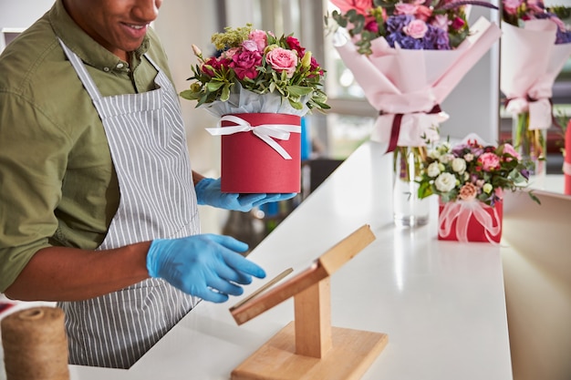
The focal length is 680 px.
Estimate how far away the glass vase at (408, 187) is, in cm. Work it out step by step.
Opposite edges: (411, 147), (411, 227)
Actual size ≈ 25.8 cm
Size in pixels = 227 - 147 = 80 px
Depth = focal length * actual size / size in pixels = 680 * 25.8 / 80 = 219.3 cm
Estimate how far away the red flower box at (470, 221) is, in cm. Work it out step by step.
Opposite edges: (438, 221), (502, 221)
Actual size ≈ 18.5 cm
Size in pixels = 502 - 438 = 64 px
Depth = focal length * actual size / size in pixels = 680 * 18.5 / 64 = 196.6 cm
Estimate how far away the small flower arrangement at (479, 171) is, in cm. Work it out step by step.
Opposite edges: (420, 167), (529, 174)
Actual size ≈ 31.0 cm
Size in pixels = sqrt((529 - 420)^2 + (174 - 167)^2) = 109 px
Depth = focal length * actual size / size in pixels = 680 * 31.0 / 109 = 193.4 cm
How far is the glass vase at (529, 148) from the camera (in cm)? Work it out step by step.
Opposite edges: (520, 113), (543, 176)
Actual size ≈ 24.7 cm
Size in pixels = sqrt((543 - 520)^2 + (176 - 113)^2) = 67 px
Depth = focal length * actual size / size in pixels = 680 * 24.7 / 67 = 250.7 cm
